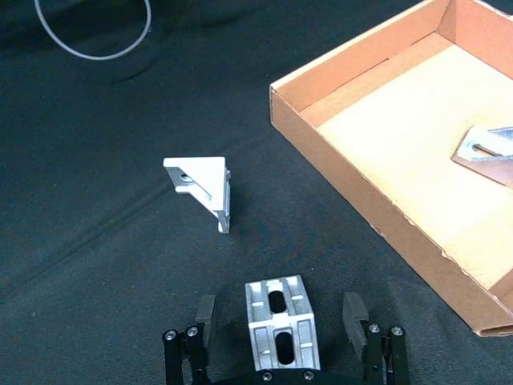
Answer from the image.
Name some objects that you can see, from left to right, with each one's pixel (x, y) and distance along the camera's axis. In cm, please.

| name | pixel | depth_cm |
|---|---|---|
| silver metal bracket | [206, 179] | 19.4 |
| silver metal bracket | [281, 321] | 15.7 |
| cardboard box | [383, 115] | 25.7 |
| silver metal bracket | [489, 153] | 23.3 |

